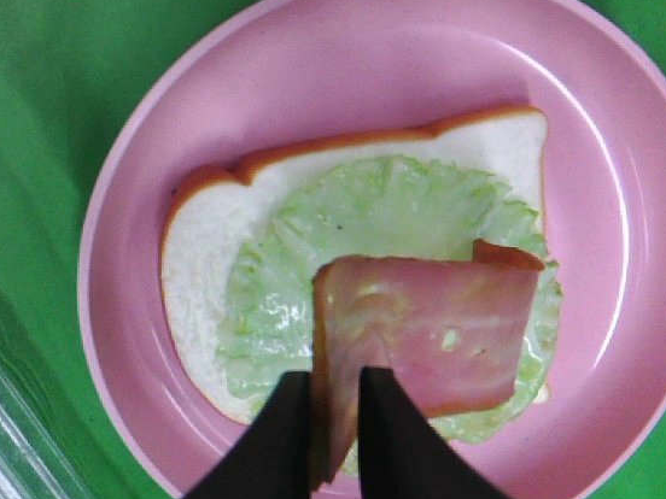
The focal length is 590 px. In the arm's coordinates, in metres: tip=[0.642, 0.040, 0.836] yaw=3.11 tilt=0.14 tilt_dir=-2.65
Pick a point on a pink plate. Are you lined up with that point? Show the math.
Pink plate: at (348, 65)
Where the gripper would land: (300, 285)
Offset right in the image ≈ 0.016 m
Offset up in the image ≈ 0.069 m
Image right, in the arm's axes = (cos(yaw), sin(yaw)) = (cos(3.11), sin(3.11)) = (-1.000, 0.032)
Image up, in the arm's axes = (-sin(yaw), cos(yaw)) = (-0.032, -1.000)
Move = offset right × image right + offset up × image up = 0.016 × (-1.000, 0.032) + 0.069 × (-0.032, -1.000) = (-0.018, -0.068) m
Goal = tip + move = (0.642, 0.040) + (-0.018, -0.068) = (0.624, -0.028) m
Distance to move = √((-0.018)² + (-0.068)²) = 0.070 m
Lined up (within 0.02 m)? 0.070 ≥ 0.02, so no
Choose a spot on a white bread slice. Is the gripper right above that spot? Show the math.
White bread slice: at (209, 223)
Where the gripper would land: (300, 285)
Offset right in the image ≈ -0.029 m
Offset up in the image ≈ 0.019 m
Image right, in the arm's axes = (cos(yaw), sin(yaw)) = (cos(3.11), sin(3.11)) = (-1.000, 0.032)
Image up, in the arm's axes = (-sin(yaw), cos(yaw)) = (-0.032, -1.000)
Move = offset right × image right + offset up × image up = -0.029 × (-1.000, 0.032) + 0.019 × (-0.032, -1.000) = (0.028, -0.020) m
Goal = tip + move = (0.642, 0.040) + (0.028, -0.020) = (0.670, 0.020) m
Distance to move = √(0.028² + (-0.020)²) = 0.034 m
Lined up (within 0.02 m)? 0.034 ≥ 0.02, so no
